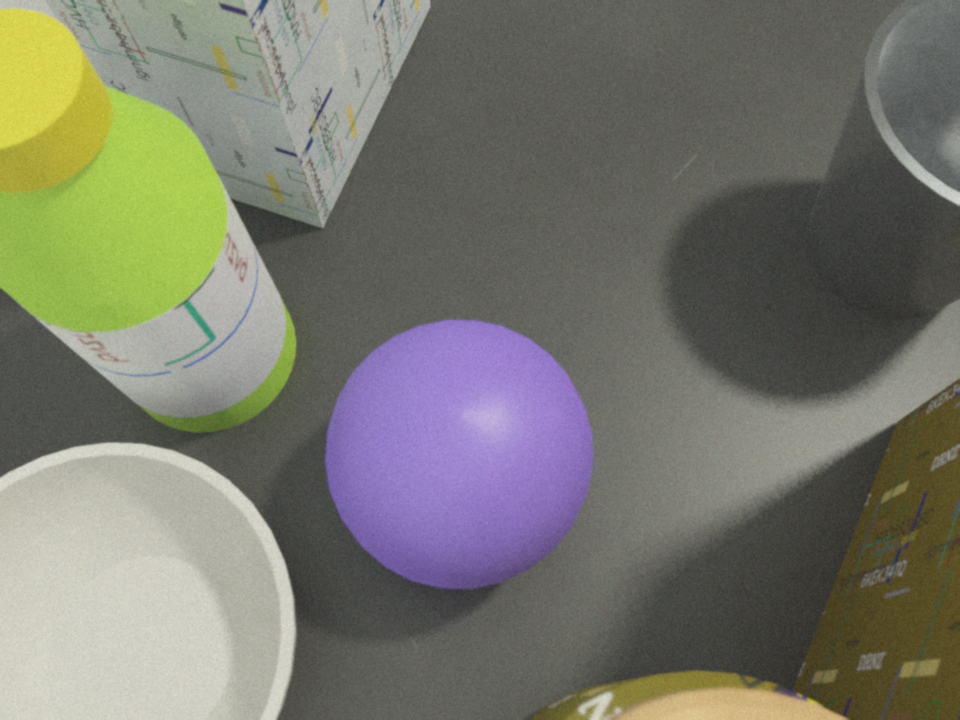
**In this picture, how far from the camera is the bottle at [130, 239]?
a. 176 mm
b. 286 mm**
a

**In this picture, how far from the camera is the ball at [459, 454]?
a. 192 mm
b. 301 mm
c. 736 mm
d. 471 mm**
a

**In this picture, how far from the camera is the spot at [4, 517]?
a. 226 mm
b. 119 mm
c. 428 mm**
a

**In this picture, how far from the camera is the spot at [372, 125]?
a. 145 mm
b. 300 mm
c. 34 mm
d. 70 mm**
b

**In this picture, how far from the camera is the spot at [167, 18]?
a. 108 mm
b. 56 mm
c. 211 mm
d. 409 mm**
c

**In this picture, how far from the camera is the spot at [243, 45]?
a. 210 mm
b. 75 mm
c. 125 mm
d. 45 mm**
a

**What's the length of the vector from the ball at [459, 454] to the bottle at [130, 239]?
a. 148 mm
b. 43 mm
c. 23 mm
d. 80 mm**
d

